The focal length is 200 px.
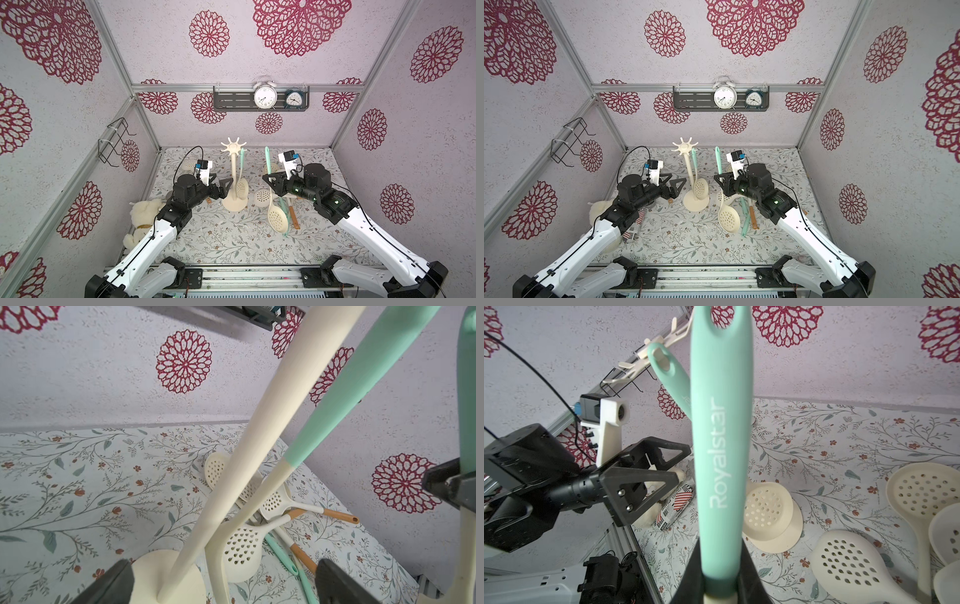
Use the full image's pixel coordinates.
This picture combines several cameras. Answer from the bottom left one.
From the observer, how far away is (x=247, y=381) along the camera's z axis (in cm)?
72.9

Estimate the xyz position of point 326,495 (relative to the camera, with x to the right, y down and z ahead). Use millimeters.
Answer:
(301, 132, 689)

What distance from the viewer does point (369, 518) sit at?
0.704 m

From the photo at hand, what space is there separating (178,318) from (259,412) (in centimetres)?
47.8

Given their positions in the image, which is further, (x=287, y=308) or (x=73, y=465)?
(x=287, y=308)

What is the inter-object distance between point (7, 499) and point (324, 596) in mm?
459

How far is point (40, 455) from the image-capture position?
1.202 feet

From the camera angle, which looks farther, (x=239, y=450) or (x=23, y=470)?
(x=23, y=470)

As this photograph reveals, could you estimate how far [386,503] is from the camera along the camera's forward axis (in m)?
0.663

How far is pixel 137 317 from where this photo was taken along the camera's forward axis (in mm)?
409

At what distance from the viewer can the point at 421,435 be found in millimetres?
581

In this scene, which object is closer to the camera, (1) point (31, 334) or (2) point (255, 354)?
(1) point (31, 334)

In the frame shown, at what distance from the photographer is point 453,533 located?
1.851 ft

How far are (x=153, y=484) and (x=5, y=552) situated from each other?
228 mm

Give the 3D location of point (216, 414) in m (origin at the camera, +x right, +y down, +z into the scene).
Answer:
(-0.086, -0.143, 0.741)

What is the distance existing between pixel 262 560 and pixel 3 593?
0.394 m

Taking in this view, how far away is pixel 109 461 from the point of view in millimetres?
423
